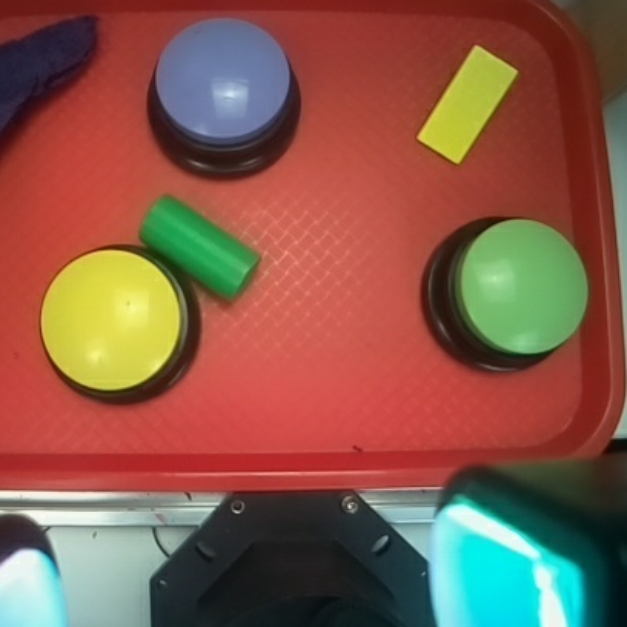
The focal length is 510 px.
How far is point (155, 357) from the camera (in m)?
0.254
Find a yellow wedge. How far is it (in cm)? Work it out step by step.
Position in the image: (467, 103)
Edge pixels: (436, 153), (497, 57)
Apparent span = √((497 - 436)² + (153 - 57)²) = 114 px
Real span ≈ 6.5 cm
Distance = focal length · real span / apparent span = 510 · 6.5 / 114 = 29.1 cm
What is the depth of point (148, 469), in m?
0.272
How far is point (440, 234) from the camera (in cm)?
29.1
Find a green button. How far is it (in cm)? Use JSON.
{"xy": [523, 285], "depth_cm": 25.3}
